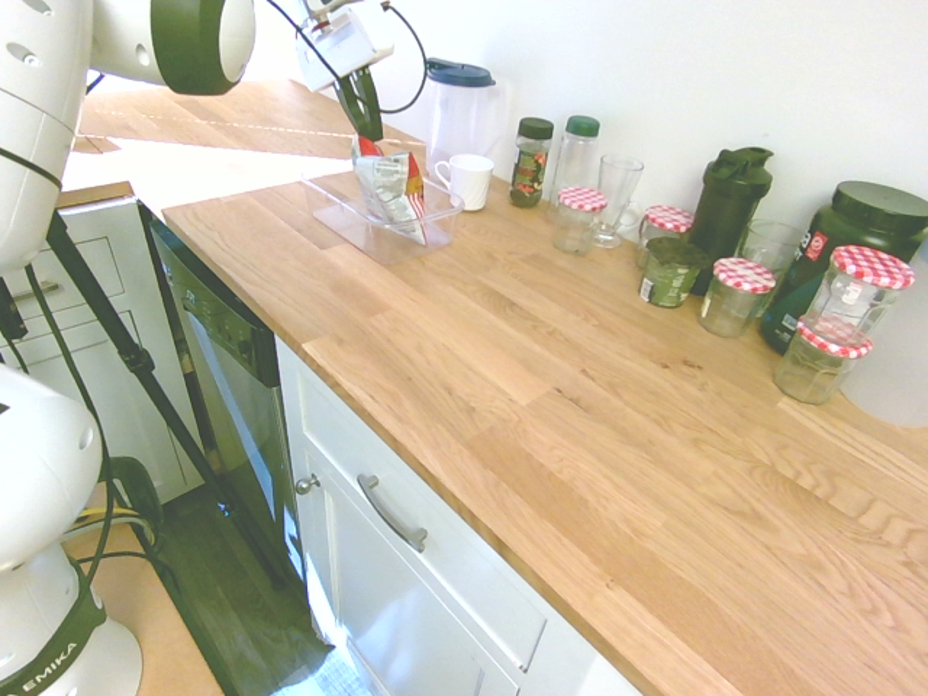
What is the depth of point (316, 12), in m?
0.76
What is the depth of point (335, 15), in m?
0.76
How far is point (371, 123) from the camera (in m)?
0.84
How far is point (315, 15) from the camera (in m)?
0.77
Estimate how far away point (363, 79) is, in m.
0.82
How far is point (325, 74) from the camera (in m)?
0.85
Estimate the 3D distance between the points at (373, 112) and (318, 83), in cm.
11.0
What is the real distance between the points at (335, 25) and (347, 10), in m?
0.04
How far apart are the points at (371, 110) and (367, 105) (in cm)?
1.1
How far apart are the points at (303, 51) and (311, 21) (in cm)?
7.0
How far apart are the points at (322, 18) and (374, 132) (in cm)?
16.1
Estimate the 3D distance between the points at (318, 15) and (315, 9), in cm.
1.6
